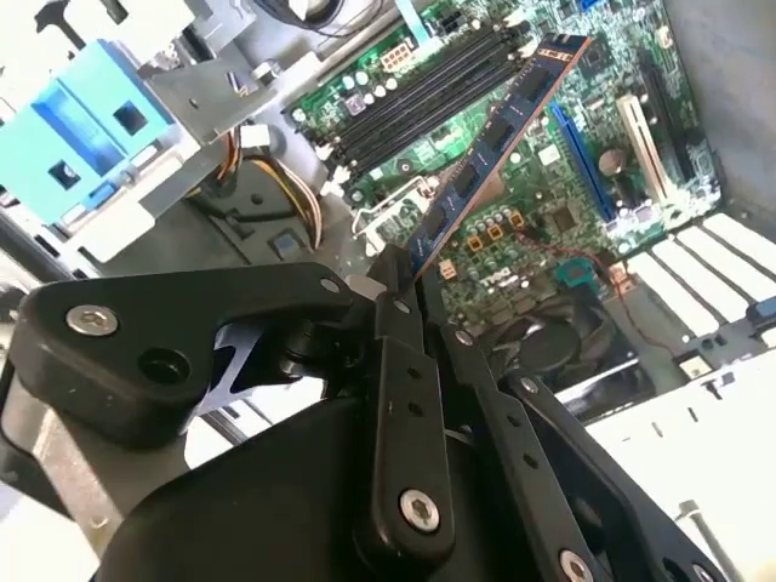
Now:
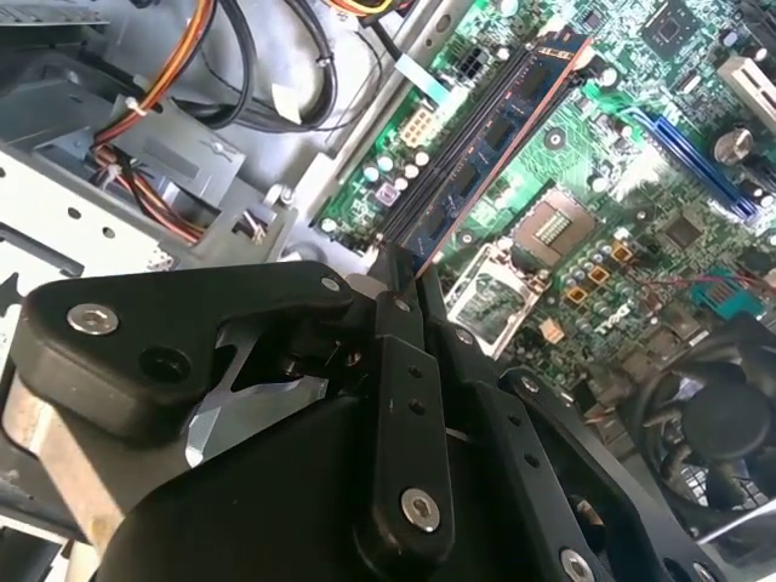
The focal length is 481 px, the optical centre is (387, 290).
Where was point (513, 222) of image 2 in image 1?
[444, 166]
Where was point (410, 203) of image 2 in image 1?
[371, 119]
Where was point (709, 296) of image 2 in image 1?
[568, 274]
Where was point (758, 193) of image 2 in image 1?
[619, 204]
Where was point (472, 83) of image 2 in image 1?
[447, 39]
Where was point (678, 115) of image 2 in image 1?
[583, 125]
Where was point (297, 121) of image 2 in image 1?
[302, 18]
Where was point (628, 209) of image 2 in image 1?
[531, 186]
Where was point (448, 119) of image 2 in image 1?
[420, 62]
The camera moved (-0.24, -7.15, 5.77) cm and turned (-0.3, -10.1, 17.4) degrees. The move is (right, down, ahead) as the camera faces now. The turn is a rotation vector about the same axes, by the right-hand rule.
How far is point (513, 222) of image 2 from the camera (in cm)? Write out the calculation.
Match in image 1: (444, 166)
Lens distortion: small
Without the rotation = (444, 166) rotated by (0.3, 10.1, -17.4) degrees = (489, 135)
Disparity in y = 135 - 222 = -87 px
Pixels from centre = 135 - 290 = -155 px
Depth = (focal length * move down - pixels from centre * move ahead) / disparity = (481 * (-7.15) - (-155) * 5.77) / (-87) = (-3439.15 - (-894.35)) / (-87) = -2544.8 / (-87) = 29.3 cm
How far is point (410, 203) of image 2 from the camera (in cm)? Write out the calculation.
Match in image 1: (371, 119)
Lens distortion: small
Without the rotation = (371, 119) rotated by (0.3, 10.1, -17.4) degrees = (404, 116)
Disparity in y = 116 - 203 = -87 px
Pixels from centre = 116 - 290 = -174 px
Depth = (focal length * move down - pixels from centre * move ahead) / disparity = (481 * (-7.15) - (-174) * 5.77) / (-87) = (-3439.15 - (-1003.98)) / (-87) = -2435.17 / (-87) = 28.0 cm
